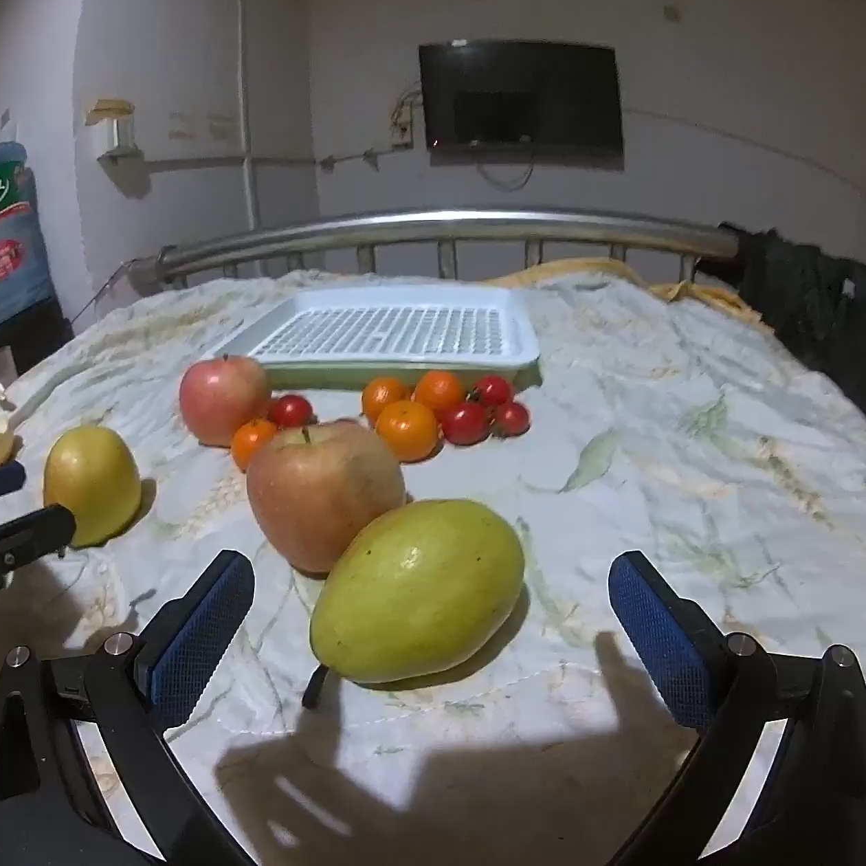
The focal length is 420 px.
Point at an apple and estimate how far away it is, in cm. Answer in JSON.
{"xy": [319, 482], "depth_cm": 16.9}
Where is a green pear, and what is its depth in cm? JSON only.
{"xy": [429, 579], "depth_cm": 12.7}
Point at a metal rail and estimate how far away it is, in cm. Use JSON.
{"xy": [440, 225], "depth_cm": 62.0}
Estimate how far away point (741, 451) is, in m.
0.25
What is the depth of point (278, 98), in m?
1.12
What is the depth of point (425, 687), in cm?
14.1
